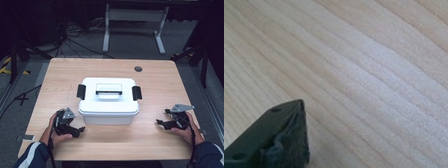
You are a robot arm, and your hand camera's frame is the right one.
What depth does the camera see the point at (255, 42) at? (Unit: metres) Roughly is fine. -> Roughly 0.14m.
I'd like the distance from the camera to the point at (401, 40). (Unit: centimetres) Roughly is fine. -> I'd say 13cm.
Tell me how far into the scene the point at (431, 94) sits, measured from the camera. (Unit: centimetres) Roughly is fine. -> I'd estimate 11cm.
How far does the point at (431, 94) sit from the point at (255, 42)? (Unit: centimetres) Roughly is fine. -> approx 8cm
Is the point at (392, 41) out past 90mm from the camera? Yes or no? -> Yes.
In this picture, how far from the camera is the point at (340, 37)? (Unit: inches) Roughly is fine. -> Estimated at 5in.
